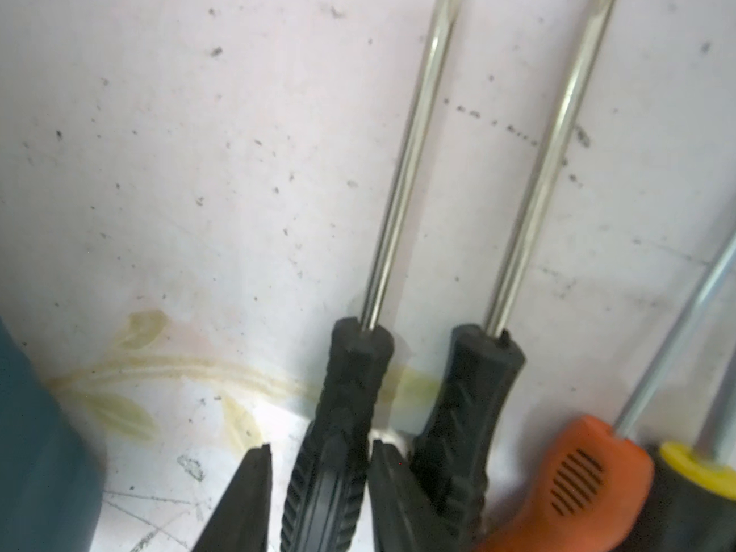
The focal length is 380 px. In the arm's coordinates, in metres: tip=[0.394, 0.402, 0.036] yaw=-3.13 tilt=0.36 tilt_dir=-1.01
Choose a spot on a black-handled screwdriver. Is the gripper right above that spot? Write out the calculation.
Black-handled screwdriver: pixel (352, 365)
Going straight down, the gripper lands at: (319, 467)
Error right in the picture ≈ 0.008 m
Error up in the picture ≈ 0.025 m
Picture right, in the arm's axes = (cos(yaw), sin(yaw)) = (cos(-3.13), sin(-3.13)) = (-1.000, -0.012)
Picture up, in the arm's axes = (-sin(yaw), cos(yaw)) = (0.012, -1.000)
Move = error right × picture right + error up × picture up = 0.008 × (-1.000, -0.012) + 0.025 × (0.012, -1.000) = (-0.008, -0.025) m
New position = tip + move = (0.394, 0.402) + (-0.008, -0.025) = (0.386, 0.377) m
Length of the move = √((-0.008)² + (-0.025)²) = 0.026 m
Lined up (within 0.02 m)? 0.026 ≥ 0.02, so no
